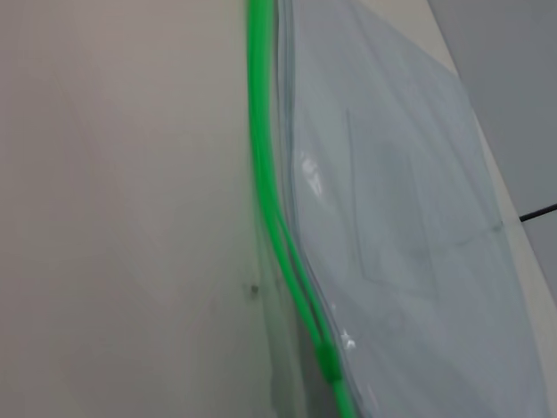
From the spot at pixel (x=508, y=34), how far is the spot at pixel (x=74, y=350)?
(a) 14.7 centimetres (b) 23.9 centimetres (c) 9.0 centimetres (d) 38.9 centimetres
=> (d) 38.9 centimetres
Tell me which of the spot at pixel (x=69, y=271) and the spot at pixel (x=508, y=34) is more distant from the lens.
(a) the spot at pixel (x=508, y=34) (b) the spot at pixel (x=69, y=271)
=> (a) the spot at pixel (x=508, y=34)
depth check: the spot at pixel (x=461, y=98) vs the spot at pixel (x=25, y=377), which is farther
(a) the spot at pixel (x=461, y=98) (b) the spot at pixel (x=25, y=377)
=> (a) the spot at pixel (x=461, y=98)
